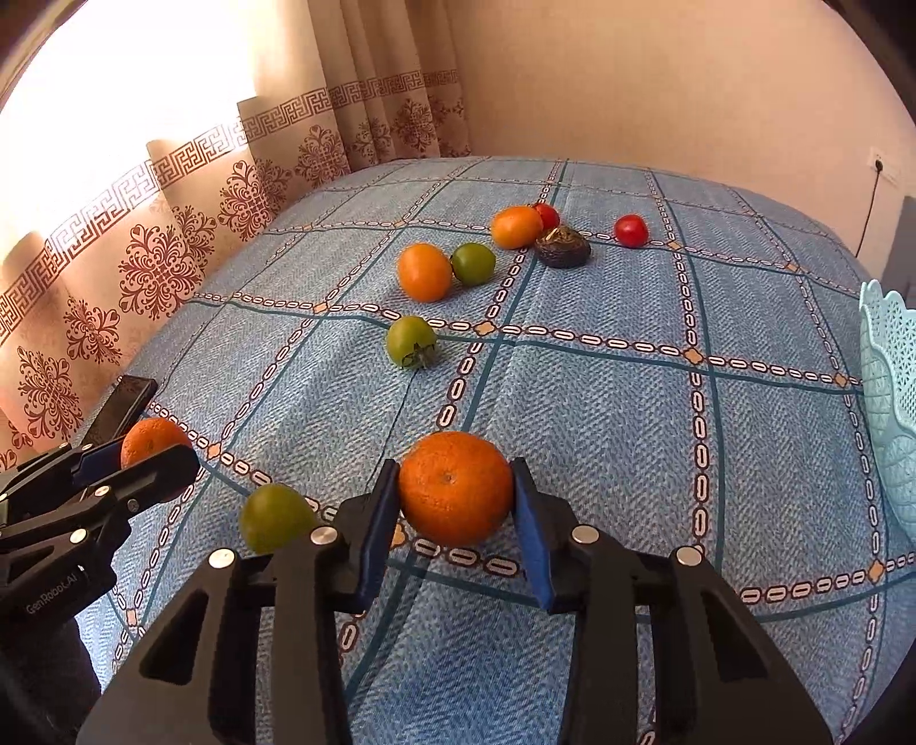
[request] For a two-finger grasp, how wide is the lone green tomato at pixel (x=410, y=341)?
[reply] 0.028 m
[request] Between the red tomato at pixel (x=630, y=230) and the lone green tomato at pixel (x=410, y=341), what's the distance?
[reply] 0.197 m
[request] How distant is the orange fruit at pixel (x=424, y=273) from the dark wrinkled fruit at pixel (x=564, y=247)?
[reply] 0.100 m
